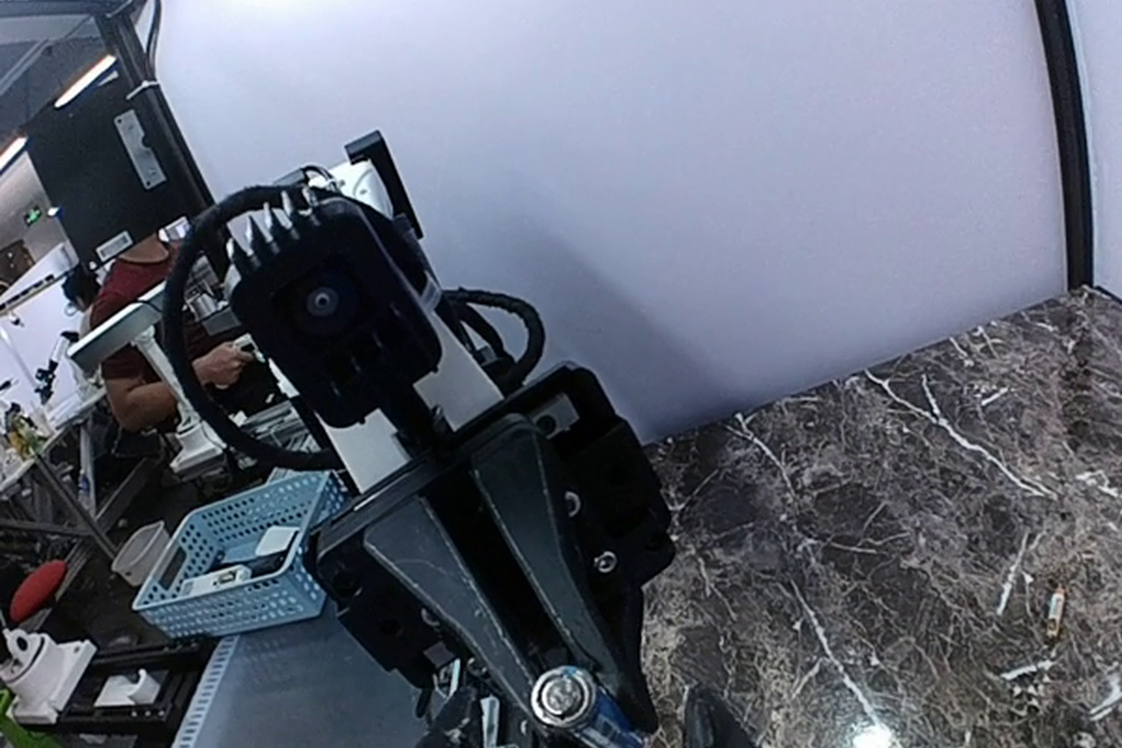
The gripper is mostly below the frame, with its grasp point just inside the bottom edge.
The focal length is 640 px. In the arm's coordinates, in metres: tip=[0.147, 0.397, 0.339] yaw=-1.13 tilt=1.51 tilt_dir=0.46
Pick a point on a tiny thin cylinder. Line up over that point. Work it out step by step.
Tiny thin cylinder: at (1053, 606)
Where the gripper would land: (583, 713)
Error right in the image: about 0.248 m
Error up in the image: about 0.181 m
Image right, in the arm's axes = (cos(yaw), sin(yaw)) = (cos(-1.13), sin(-1.13)) = (0.427, -0.904)
Image up, in the arm's axes = (-sin(yaw), cos(yaw)) = (0.904, 0.427)
Move = error right * image right + error up * image up = 0.248 * (0.427, -0.904) + 0.181 * (0.904, 0.427) = (0.270, -0.147) m
Target = tip + move = (0.147, 0.397) + (0.270, -0.147) = (0.417, 0.250) m
Distance to move = sqrt(0.270^2 + (-0.147)^2) = 0.307 m
Lined up to begin with (within 0.02 m)? 0.307 >= 0.02, so no
